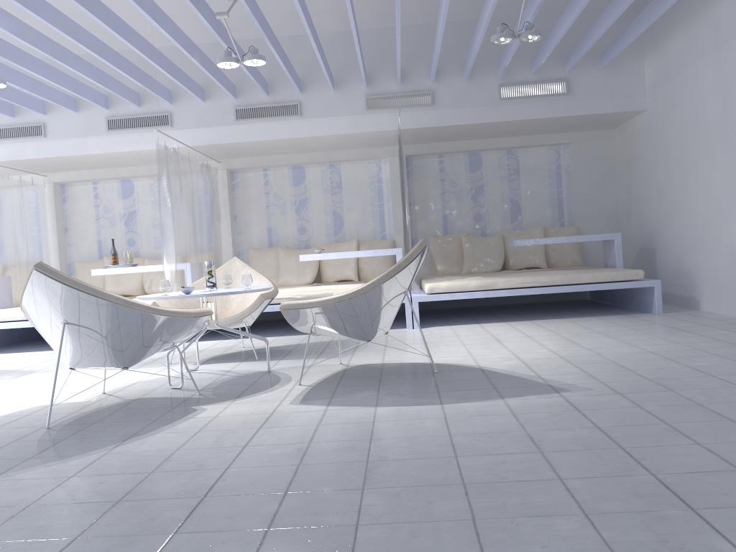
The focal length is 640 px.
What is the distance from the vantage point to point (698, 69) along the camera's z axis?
17.9 ft

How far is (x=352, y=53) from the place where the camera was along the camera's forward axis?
6722 mm

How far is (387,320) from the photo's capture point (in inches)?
142

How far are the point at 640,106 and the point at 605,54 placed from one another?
25.9 inches

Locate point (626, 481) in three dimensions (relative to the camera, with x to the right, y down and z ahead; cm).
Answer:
(72, 57, 177)

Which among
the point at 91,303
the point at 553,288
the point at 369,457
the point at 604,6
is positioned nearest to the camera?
the point at 369,457

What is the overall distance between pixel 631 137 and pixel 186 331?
5696 millimetres

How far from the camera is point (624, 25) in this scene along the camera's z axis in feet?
21.6

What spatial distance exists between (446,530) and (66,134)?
6.73 meters

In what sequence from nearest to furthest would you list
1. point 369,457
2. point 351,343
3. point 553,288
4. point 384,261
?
point 369,457, point 351,343, point 553,288, point 384,261

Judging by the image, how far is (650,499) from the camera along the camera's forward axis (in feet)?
5.40

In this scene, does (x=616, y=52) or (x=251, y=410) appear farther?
(x=616, y=52)

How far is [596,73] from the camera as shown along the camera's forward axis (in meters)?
6.60

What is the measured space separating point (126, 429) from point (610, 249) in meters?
5.30

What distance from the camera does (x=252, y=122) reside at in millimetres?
6800

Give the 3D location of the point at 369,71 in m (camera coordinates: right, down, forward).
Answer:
(0.02, -2.16, 6.72)

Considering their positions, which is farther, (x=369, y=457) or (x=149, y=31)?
(x=149, y=31)

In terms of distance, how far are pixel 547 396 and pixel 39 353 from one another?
4.87 m

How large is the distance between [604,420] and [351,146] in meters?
5.68

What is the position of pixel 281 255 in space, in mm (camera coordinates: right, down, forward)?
(-1043, -247, 7680)

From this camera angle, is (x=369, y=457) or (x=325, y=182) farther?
(x=325, y=182)

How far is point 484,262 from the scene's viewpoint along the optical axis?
7450 millimetres

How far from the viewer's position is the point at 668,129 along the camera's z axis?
6116 millimetres
